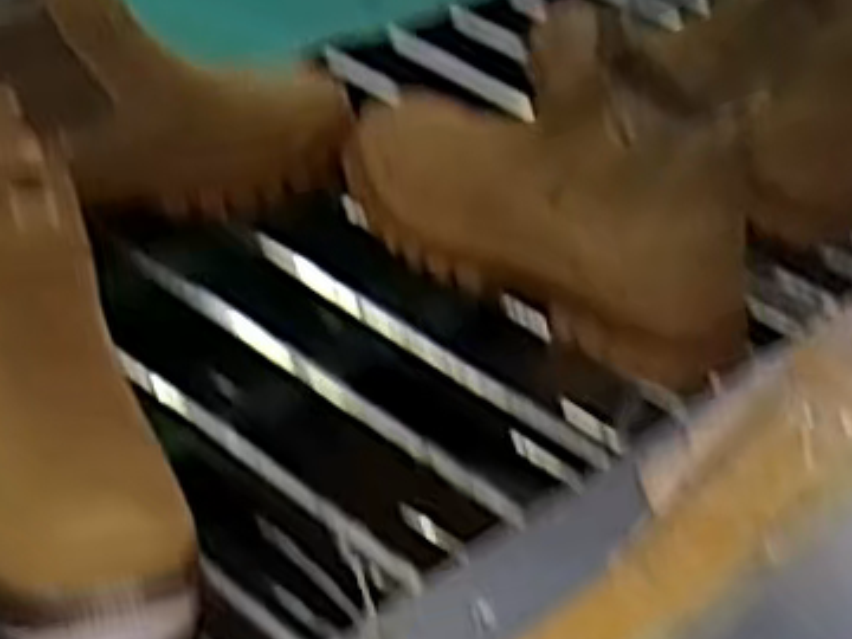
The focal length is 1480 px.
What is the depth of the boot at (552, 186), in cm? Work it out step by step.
Opposite edges: (350, 133), (746, 348)
Real span ≈ 26.0 cm
Apparent span = sqrt((746 - 350)^2 + (348 - 133)^2) = 451 px
Distance from the camera = focal length * real span / apparent span = 1480 * 26.0 / 451 = 85.3 cm
